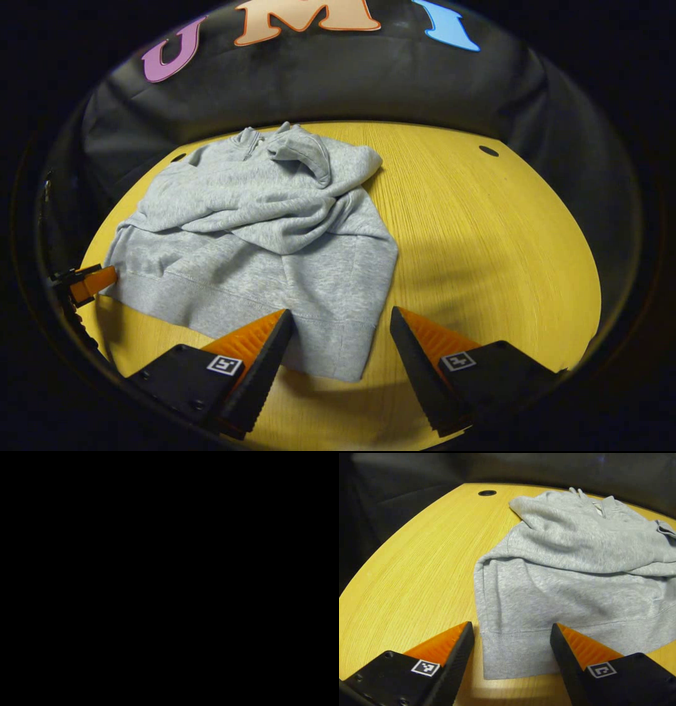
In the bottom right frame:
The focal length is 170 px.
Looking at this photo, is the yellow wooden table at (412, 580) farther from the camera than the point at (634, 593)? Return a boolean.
True
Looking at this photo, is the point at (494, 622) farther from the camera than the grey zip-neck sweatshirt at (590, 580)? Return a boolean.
False
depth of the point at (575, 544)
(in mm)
187 millimetres
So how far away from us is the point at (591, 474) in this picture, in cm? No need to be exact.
38 centimetres
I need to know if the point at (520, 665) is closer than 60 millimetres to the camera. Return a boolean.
False
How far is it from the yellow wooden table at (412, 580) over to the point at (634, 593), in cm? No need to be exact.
30 centimetres
